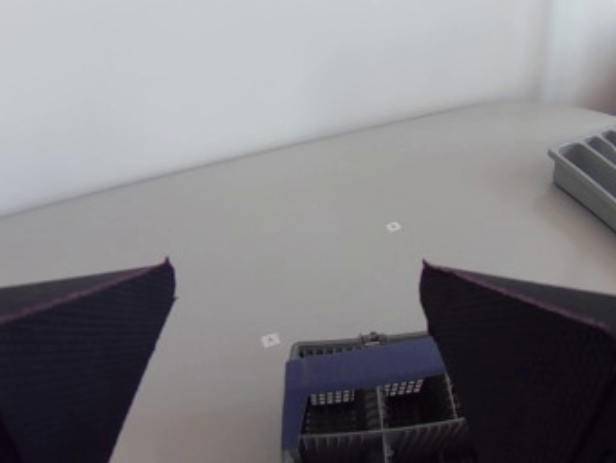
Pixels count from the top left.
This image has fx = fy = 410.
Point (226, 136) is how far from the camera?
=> 27.2 inches
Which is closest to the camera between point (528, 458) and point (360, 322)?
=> point (528, 458)
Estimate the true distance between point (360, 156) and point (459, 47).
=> 13.2 inches
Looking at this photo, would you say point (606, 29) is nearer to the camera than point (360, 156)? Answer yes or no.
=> no
